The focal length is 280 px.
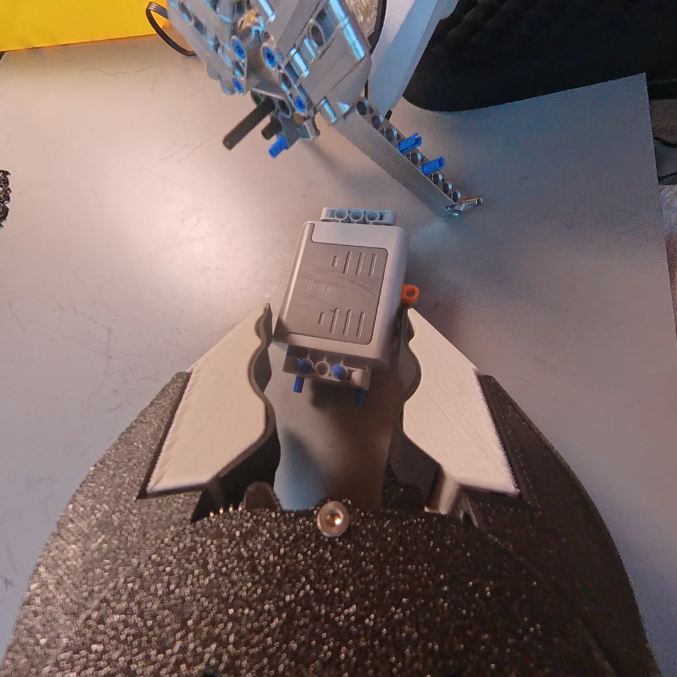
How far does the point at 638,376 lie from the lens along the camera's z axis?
12.6cm

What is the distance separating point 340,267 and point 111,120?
27.8cm

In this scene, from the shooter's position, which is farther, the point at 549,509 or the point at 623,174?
the point at 623,174

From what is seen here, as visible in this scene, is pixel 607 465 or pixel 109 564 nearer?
pixel 109 564

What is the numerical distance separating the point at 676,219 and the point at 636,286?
46 millimetres

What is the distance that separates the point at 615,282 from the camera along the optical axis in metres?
0.138

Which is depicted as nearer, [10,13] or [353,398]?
[353,398]

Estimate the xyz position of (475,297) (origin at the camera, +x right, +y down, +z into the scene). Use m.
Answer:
(0.072, -0.022, 0.149)

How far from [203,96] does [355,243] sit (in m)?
0.218

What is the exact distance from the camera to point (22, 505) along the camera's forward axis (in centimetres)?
16.6

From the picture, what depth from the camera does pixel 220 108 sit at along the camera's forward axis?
0.226 metres

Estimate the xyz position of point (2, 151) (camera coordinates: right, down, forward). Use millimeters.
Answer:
(-315, -176, 266)

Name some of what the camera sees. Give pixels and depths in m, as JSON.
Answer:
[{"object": "grey table", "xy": [110, 256], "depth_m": 0.206}, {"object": "brick model", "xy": [293, 73], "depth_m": 0.099}, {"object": "grey battery box", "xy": [342, 293], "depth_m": 0.130}]

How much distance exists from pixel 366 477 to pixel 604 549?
0.096 m

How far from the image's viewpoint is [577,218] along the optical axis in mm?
150

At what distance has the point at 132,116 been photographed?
243 millimetres

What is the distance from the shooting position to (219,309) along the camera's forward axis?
177mm

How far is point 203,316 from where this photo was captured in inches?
7.02
